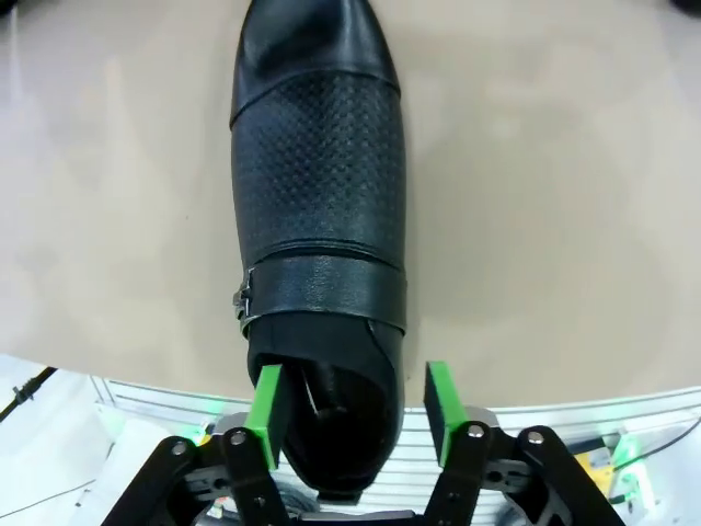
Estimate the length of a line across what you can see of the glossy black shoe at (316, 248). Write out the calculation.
True size: about 7.1 cm
Edge pixels: (241, 252), (403, 244)
Apparent size = sqrt((403 - 241)^2 + (252 - 244)^2) = 162 px
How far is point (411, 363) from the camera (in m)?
0.259
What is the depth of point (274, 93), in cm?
16.1
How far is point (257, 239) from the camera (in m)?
0.164
